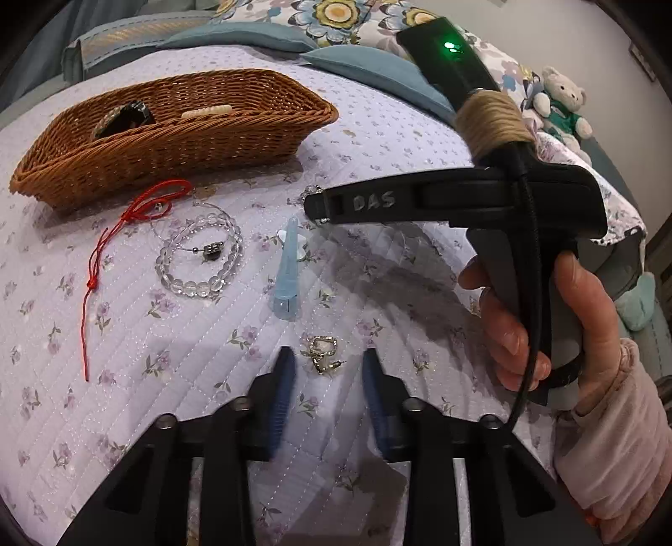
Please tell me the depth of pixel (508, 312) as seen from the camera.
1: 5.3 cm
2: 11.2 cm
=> 2
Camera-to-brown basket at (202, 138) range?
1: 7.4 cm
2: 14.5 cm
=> 2
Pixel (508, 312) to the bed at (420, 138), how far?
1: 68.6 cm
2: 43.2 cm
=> 2
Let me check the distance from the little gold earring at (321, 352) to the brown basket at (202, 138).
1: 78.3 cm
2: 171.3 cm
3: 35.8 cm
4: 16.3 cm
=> 4
